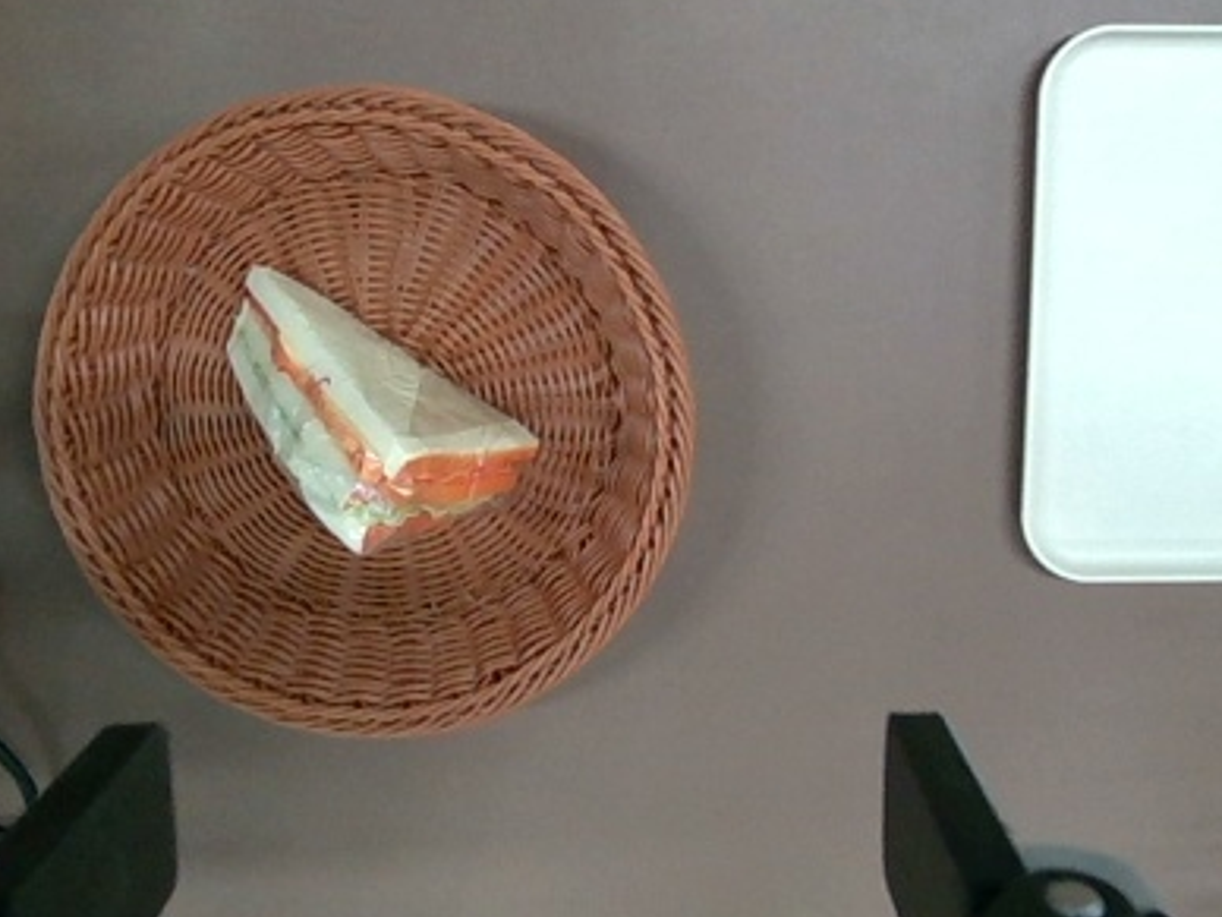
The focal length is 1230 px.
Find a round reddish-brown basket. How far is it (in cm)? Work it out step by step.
Pixel: (411, 203)
Opposite edges: (36, 411), (691, 411)
Size in the image = 691 - 36 = 655 px
Real size ≈ 29.1 cm
Depth = focal length * real size / size in the image = 1230 * 29.1 / 655 = 54.6 cm
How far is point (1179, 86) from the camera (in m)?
0.573
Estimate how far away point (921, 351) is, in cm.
59.3
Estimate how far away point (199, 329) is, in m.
0.579
